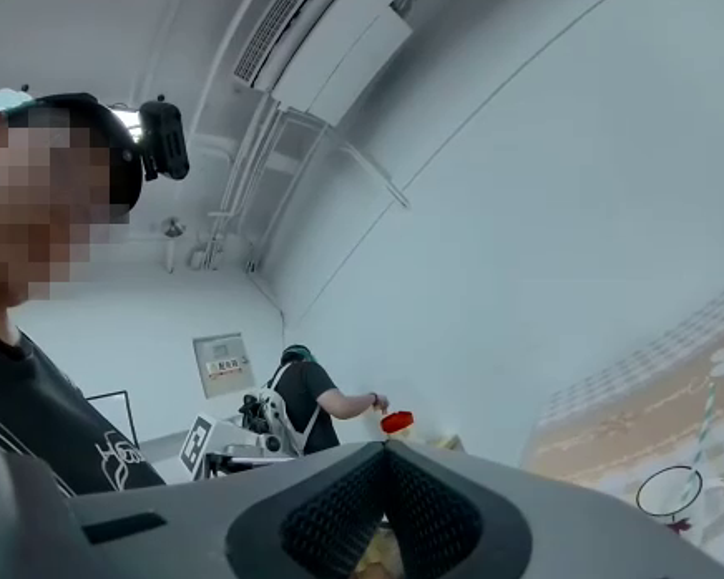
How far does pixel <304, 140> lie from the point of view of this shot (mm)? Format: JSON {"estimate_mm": 2106}
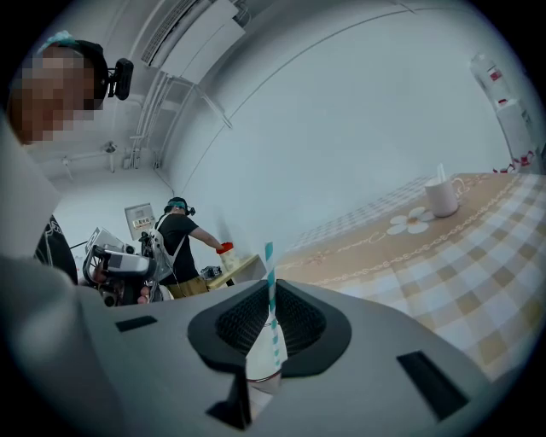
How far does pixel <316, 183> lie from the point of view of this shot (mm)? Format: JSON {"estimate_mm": 941}
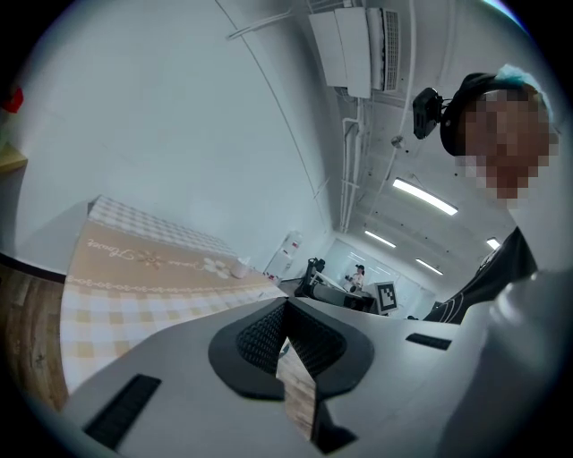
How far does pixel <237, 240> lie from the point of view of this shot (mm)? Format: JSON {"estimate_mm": 1502}
